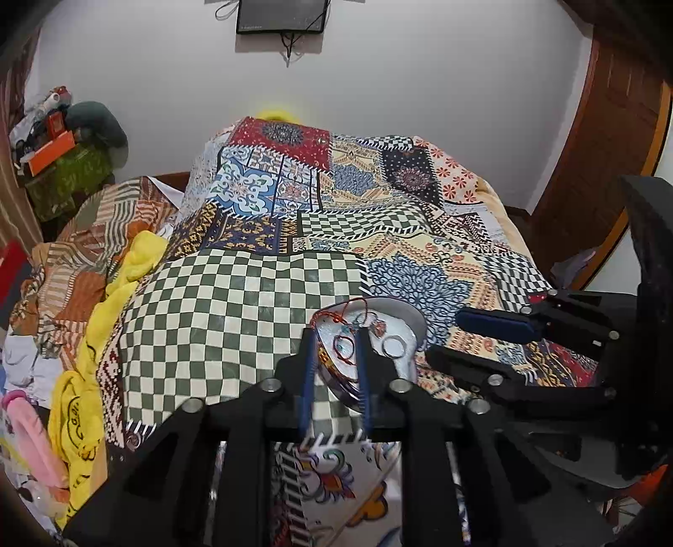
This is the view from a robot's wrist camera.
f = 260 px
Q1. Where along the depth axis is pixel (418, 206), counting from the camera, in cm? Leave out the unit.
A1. 43.0

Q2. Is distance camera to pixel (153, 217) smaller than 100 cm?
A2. Yes.

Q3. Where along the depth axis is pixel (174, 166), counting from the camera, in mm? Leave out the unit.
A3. 1183

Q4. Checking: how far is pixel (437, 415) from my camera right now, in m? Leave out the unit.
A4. 0.065

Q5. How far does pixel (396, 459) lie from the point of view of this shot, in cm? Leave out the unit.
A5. 14.9

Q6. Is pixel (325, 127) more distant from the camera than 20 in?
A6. Yes.

